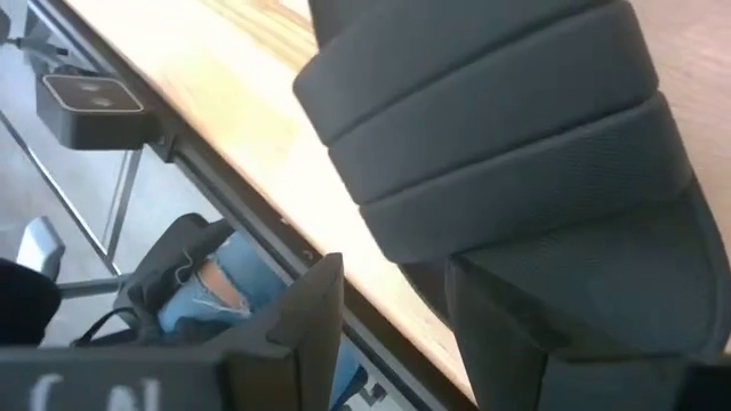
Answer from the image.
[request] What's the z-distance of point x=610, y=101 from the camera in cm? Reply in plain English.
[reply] Estimated at 7.8 centimetres.
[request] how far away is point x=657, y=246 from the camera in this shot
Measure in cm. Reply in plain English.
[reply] Maybe 8.5 centimetres.
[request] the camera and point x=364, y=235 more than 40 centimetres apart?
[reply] No
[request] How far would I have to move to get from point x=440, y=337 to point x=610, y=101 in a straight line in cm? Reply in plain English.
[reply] I'd say 12.2 centimetres.
